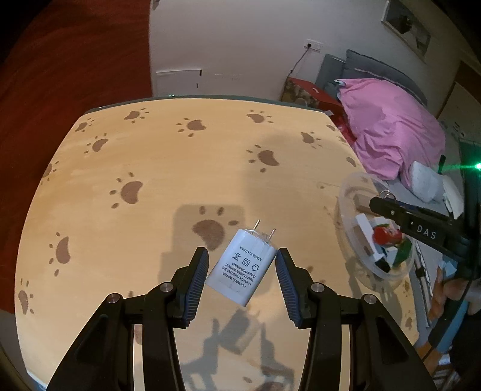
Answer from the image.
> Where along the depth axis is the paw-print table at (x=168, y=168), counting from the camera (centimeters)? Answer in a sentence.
The camera sees the paw-print table at (x=168, y=168) at a depth of 28.8 centimeters.
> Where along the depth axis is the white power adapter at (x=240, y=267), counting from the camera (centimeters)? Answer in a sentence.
The camera sees the white power adapter at (x=240, y=267) at a depth of 10.7 centimeters.
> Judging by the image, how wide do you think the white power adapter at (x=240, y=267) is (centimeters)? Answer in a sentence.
Side to side, the width of the white power adapter at (x=240, y=267) is about 2.9 centimeters.
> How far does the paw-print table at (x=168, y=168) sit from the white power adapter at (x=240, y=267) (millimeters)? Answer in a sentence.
As the crow flies, the white power adapter at (x=240, y=267) to the paw-print table at (x=168, y=168) is 237 millimeters.
